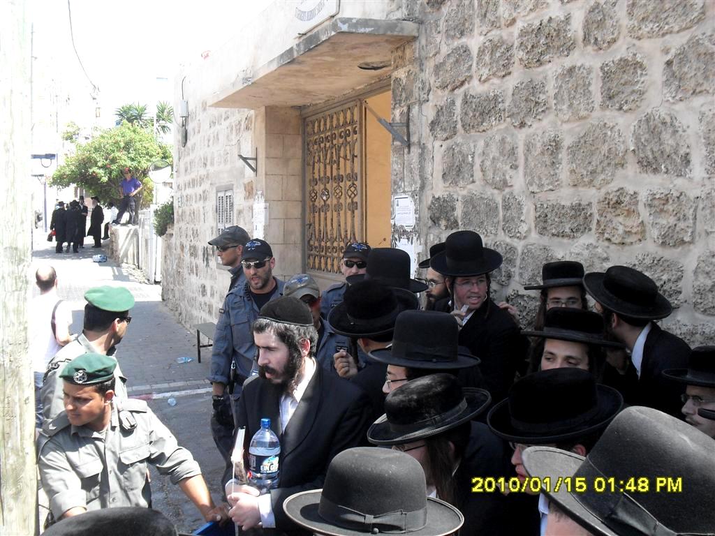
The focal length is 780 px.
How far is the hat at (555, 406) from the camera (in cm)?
197.0
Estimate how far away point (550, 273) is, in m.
3.260
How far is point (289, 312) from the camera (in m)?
2.458
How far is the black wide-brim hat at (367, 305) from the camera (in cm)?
282.8
